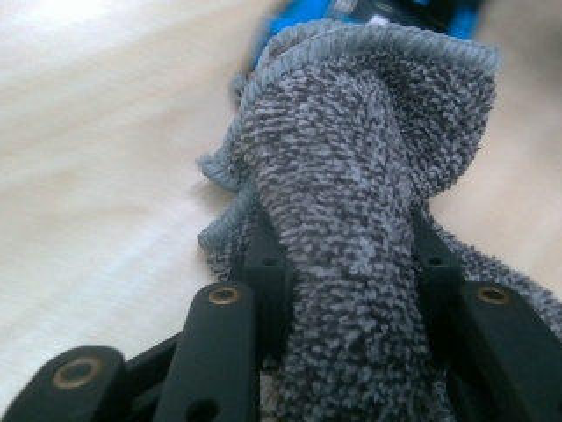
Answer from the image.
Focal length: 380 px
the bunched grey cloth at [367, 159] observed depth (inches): 2.9
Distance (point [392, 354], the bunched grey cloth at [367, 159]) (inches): 1.4
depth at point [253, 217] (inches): 3.7
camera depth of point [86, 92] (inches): 4.8
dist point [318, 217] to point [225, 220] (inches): 1.3
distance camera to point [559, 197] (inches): 6.1
